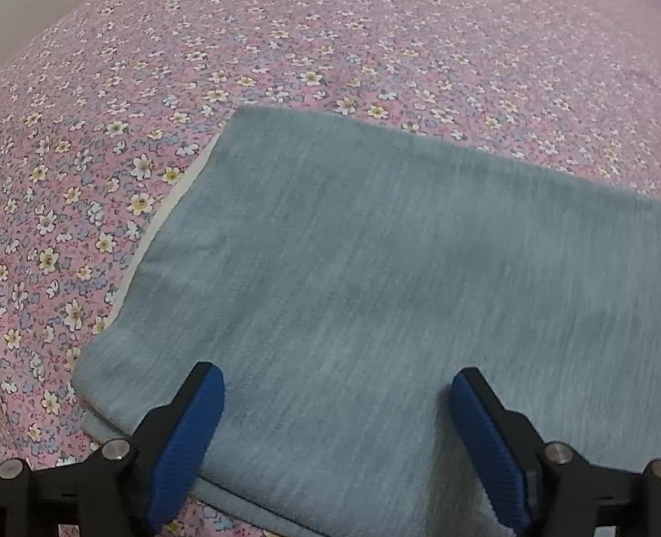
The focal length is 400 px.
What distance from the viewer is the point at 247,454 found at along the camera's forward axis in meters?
0.11

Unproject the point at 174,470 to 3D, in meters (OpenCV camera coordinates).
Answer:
(-0.035, 0.045, 0.075)

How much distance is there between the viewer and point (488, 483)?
0.267 feet

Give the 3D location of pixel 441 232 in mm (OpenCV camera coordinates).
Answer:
(44, -14, 152)

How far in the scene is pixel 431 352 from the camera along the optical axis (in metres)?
0.13

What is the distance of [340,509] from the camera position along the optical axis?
0.335 ft

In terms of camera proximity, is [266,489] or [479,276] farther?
[479,276]

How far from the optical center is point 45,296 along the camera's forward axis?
0.447 ft

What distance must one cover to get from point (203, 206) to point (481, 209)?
11.5 cm

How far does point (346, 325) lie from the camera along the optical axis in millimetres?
132

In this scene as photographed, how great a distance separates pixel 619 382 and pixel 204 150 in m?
0.20

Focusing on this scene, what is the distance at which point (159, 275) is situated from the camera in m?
0.14

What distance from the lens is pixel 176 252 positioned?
0.464 feet

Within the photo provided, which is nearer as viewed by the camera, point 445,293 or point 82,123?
point 445,293

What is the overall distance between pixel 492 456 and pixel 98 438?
12.5 cm

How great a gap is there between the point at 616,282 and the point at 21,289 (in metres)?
0.27

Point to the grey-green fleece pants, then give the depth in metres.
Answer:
(449, 305), 0.138 metres

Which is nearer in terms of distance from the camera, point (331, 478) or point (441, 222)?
point (331, 478)

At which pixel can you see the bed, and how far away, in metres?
[352, 42], 0.218 metres
